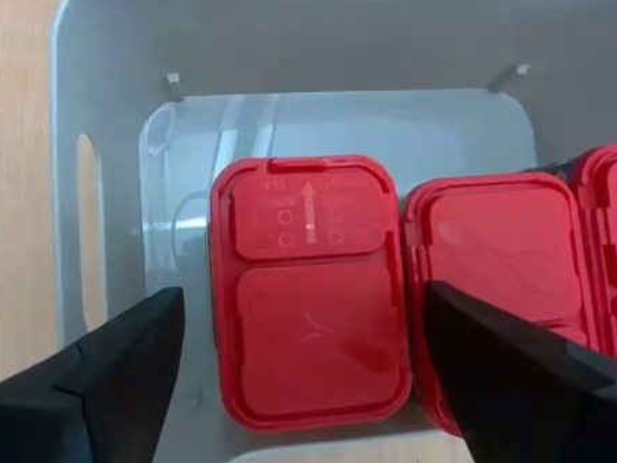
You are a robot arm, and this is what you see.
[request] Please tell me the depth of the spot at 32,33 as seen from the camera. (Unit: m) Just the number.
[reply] 0.173
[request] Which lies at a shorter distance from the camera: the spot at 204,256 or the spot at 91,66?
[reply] spot at 91,66
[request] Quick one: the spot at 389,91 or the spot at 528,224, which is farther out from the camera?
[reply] spot at 389,91
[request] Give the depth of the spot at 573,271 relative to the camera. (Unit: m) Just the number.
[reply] 0.117
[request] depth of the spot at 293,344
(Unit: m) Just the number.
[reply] 0.102
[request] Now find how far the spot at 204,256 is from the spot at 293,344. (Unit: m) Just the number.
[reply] 0.091
